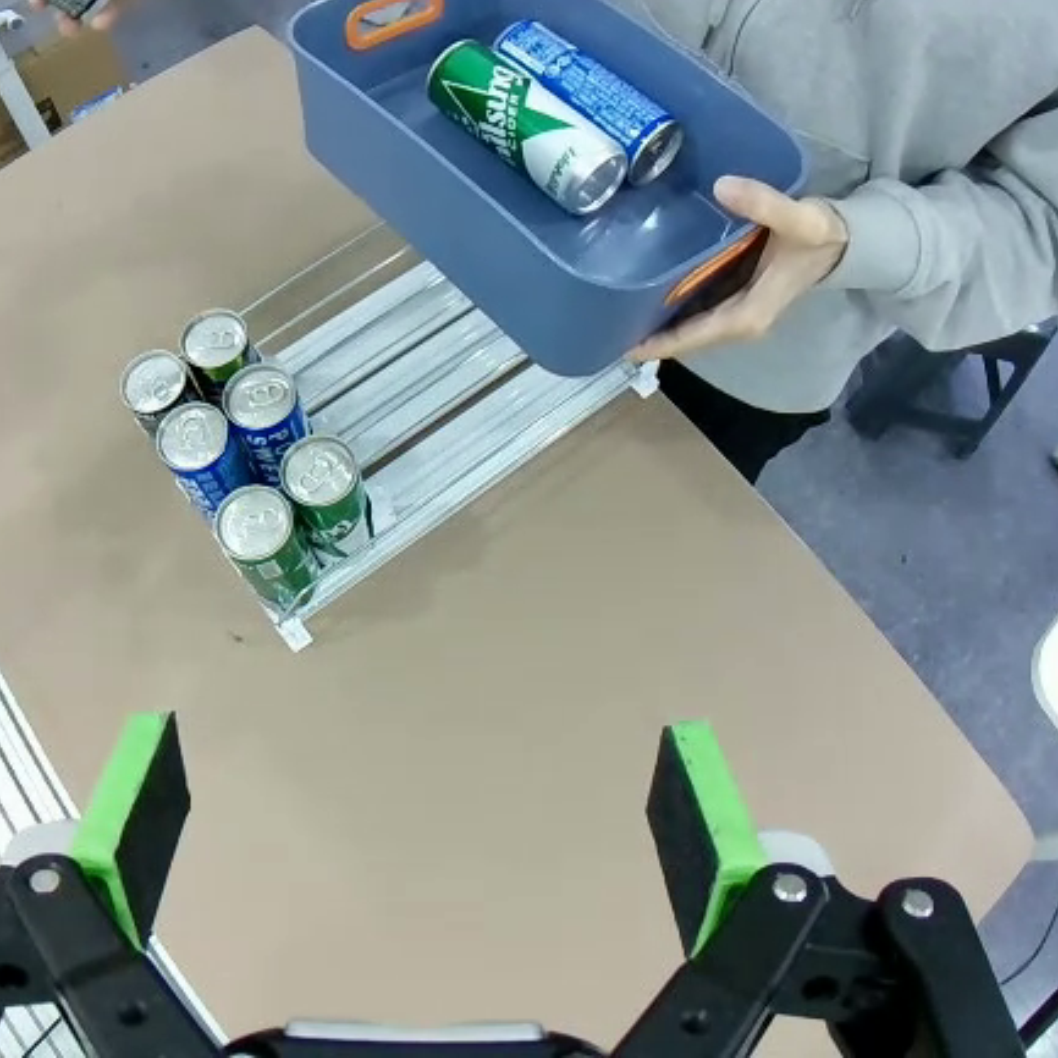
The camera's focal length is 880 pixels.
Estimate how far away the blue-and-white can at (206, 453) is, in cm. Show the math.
Real span ≈ 4.7 cm
Opposite edges: (175, 475), (232, 437)
Apparent span = √((232 − 175)² + (475 − 437)²) = 69 px
Distance from the camera = focal length × real span / apparent span = 880 × 4.7 / 69 = 59.9 cm
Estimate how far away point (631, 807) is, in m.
0.608
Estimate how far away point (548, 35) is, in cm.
51.2
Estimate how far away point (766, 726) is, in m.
0.622
